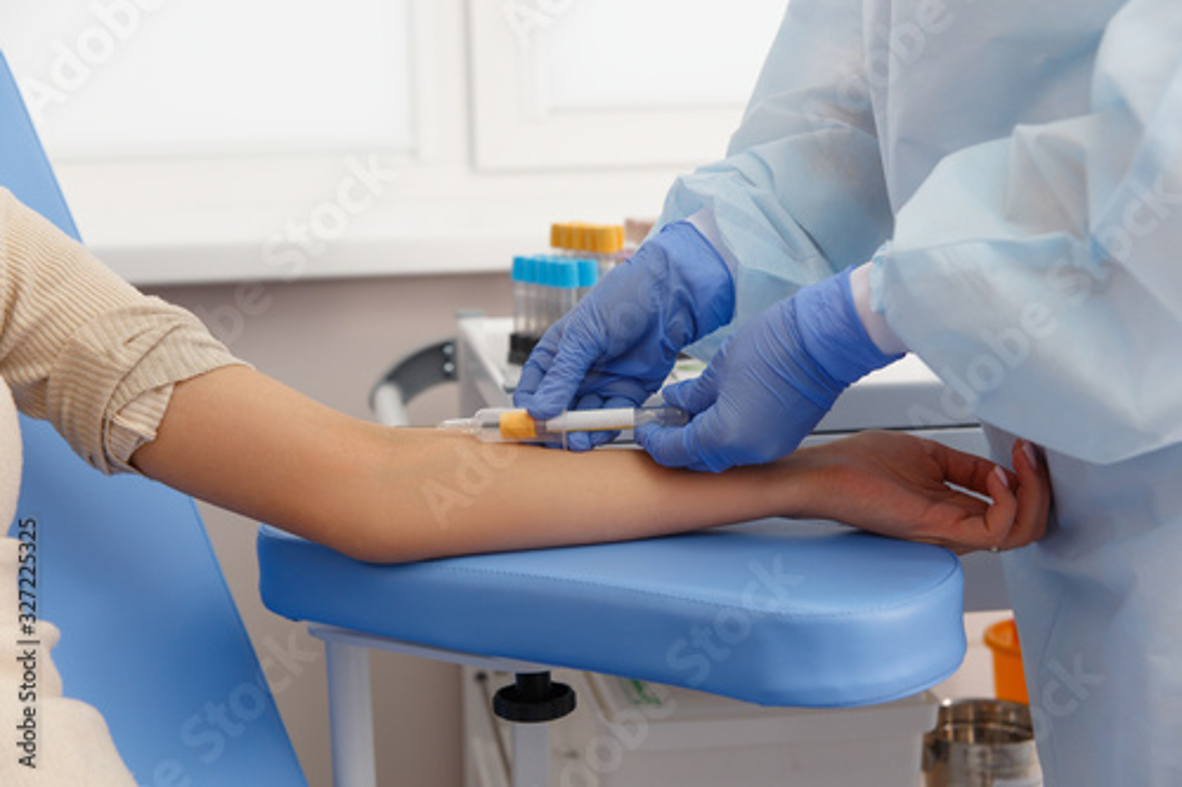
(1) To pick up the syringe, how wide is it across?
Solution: 1.9 centimeters
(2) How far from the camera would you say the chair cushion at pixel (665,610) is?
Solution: 102.4 centimeters
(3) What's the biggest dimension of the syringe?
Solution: 15.1 centimeters
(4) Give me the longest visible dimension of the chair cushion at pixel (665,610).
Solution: 37.2 centimeters
